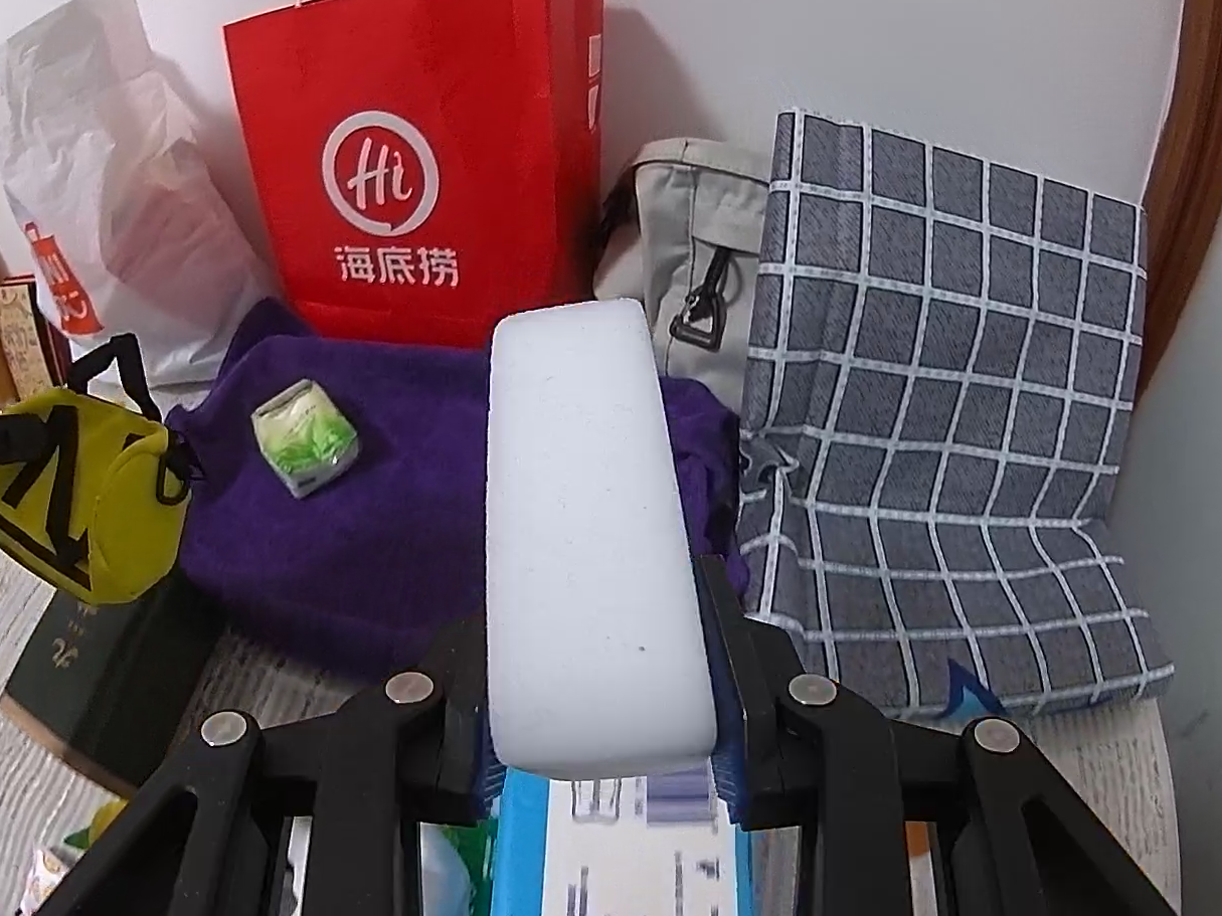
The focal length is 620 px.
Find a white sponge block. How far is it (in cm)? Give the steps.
Location: (587, 534)
Opposite edges: (486, 550), (687, 533)
Size in pixels = sqrt((687 - 486)**2 + (550 - 533)**2) = 202 px
Physical size ~ 3.1 cm
Depth = focal length * physical size / size in pixels = 620 * 3.1 / 202 = 9.5 cm
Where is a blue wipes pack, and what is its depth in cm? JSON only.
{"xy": [639, 915], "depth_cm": 15.1}
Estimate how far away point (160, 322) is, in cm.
37.2
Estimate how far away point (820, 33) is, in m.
0.36
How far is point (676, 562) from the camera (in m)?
0.09
